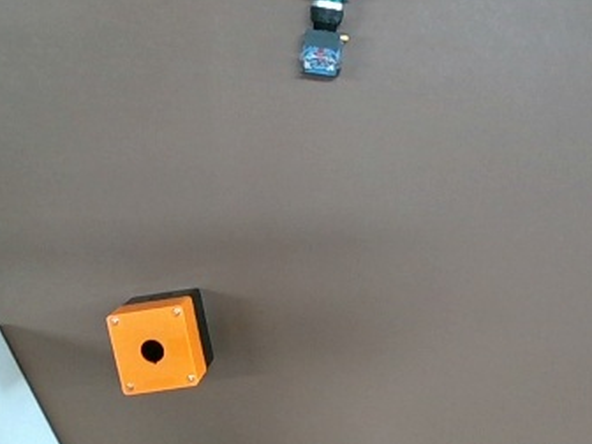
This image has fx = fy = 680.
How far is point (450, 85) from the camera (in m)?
0.640
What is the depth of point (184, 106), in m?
0.649
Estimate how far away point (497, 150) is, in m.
0.649
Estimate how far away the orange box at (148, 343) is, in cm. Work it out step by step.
Physical span: about 8.6 cm
Opposite edges: (113, 349), (207, 335)
Apparent span = sqrt((207 - 113)^2 + (349 - 335)^2) = 95 px
Depth = focal length * physical span / apparent span = 680 * 8.6 / 95 = 61.6 cm
